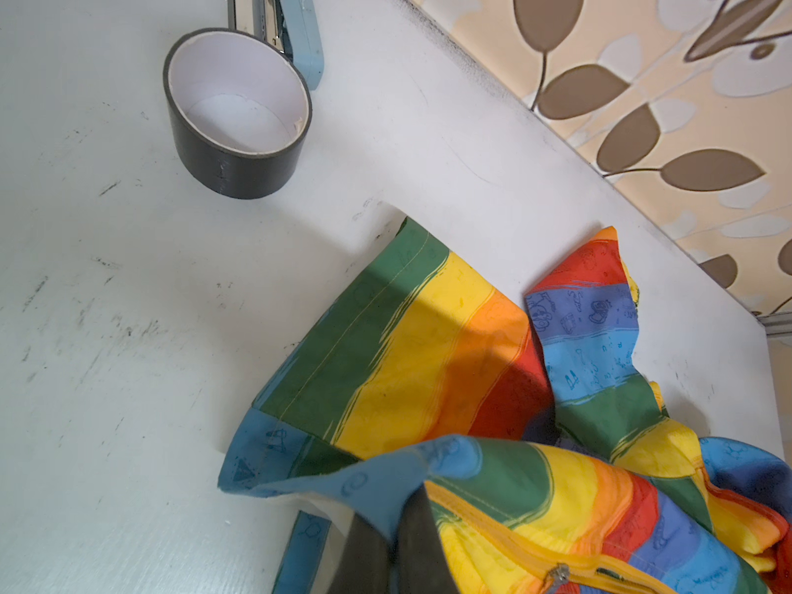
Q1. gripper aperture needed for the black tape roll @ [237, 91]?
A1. My estimate is 8.6cm.

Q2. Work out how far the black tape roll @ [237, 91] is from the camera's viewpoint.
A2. Maybe 25.1cm.

